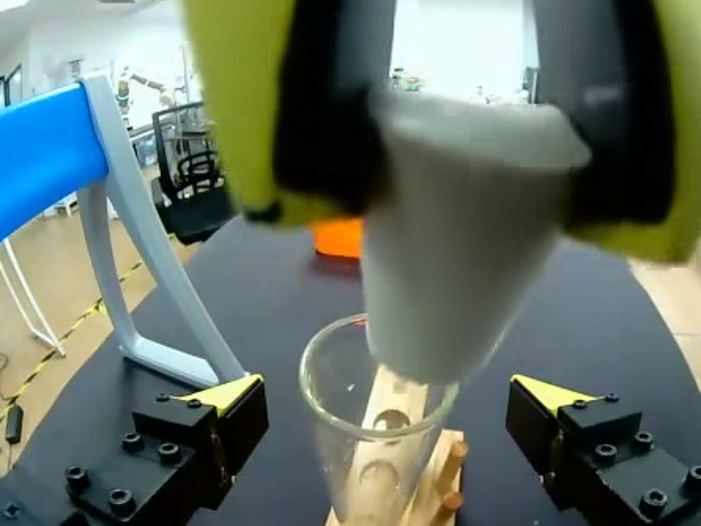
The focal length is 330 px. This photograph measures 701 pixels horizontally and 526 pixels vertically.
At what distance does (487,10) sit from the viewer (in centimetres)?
356.8

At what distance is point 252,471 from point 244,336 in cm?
15.2

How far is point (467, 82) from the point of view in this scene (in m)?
4.228

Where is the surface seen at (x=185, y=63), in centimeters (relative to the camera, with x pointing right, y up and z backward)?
(-149.4, 171.0, -228.1)

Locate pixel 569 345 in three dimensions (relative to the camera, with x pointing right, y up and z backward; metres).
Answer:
(0.232, -0.091, -0.295)

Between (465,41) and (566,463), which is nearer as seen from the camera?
(566,463)

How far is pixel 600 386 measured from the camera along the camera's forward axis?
9.56 inches

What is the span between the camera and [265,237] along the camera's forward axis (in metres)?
0.515

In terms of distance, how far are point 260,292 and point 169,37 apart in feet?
16.831

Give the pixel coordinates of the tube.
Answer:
(366,471)

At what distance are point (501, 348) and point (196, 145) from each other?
172.3 centimetres

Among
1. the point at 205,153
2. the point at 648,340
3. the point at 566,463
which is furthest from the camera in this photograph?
the point at 205,153

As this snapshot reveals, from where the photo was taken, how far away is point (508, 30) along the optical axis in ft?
12.084

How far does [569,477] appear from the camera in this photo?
0.179 feet

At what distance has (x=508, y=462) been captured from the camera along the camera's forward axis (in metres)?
0.203

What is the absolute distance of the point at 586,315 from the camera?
0.331m

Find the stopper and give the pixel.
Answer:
(445, 277)

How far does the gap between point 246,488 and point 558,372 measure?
29.6 cm

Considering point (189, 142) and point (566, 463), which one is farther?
point (189, 142)
